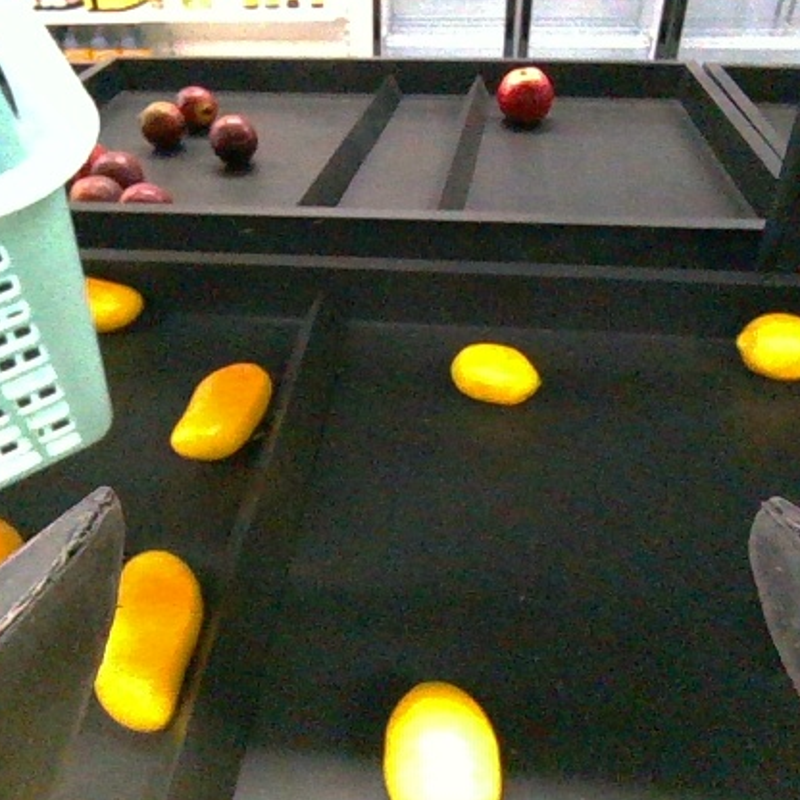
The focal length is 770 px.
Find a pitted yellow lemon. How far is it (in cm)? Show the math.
Location: (781, 345)
Opposite edges: (783, 314), (783, 379)
Apparent size = 379 - 314 = 65 px
Physical size ≈ 6.9 cm
Distance = focal length × physical size / apparent size = 770 × 6.9 / 65 = 81.7 cm
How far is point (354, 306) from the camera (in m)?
0.882
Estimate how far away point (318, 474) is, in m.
0.679
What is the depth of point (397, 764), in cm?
44.0
